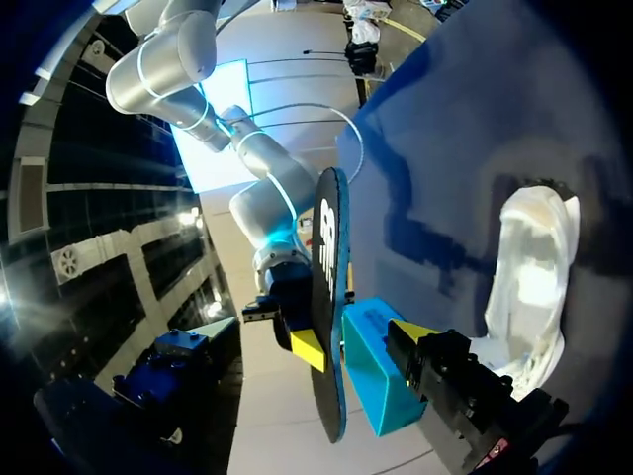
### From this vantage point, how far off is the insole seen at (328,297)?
Maybe 0.4 feet.

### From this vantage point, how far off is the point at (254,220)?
Maybe 1.2 feet.

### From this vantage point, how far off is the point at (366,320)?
Maybe 1.9 feet.

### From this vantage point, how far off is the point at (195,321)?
Maybe 15.6 feet.

